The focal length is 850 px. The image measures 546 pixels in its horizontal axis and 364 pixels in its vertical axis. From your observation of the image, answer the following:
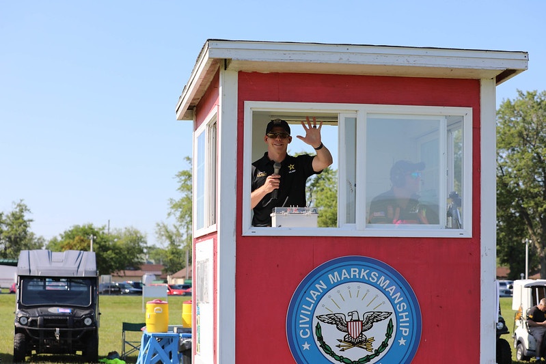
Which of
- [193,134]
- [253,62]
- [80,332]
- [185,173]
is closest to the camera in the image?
[253,62]

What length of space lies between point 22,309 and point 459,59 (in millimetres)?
15565

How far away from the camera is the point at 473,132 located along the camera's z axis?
762 centimetres

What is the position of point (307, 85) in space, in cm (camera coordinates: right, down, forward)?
(30, -85, 747)

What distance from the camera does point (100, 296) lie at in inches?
2712

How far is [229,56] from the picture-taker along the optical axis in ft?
23.3

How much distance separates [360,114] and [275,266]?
1.53 metres

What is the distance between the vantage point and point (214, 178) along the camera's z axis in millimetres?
8398

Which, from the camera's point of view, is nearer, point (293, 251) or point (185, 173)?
point (293, 251)

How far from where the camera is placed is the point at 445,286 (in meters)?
7.50

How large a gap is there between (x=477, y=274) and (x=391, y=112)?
5.34 ft

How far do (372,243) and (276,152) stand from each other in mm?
1478

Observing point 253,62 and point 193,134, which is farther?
point 193,134

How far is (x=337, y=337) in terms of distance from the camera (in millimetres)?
7328

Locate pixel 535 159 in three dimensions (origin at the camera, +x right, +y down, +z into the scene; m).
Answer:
(24.54, -2.11, 79.62)

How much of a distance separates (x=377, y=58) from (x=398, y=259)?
176 centimetres

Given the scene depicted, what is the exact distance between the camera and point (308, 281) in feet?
23.9

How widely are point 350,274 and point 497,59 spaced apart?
227 cm

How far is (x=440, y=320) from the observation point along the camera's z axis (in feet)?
24.6

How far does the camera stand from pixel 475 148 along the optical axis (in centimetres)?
760

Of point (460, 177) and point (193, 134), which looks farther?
point (193, 134)

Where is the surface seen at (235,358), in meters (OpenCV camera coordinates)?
(-0.32, 1.50, 7.22)

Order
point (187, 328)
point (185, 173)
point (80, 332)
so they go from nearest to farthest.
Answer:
point (187, 328), point (80, 332), point (185, 173)
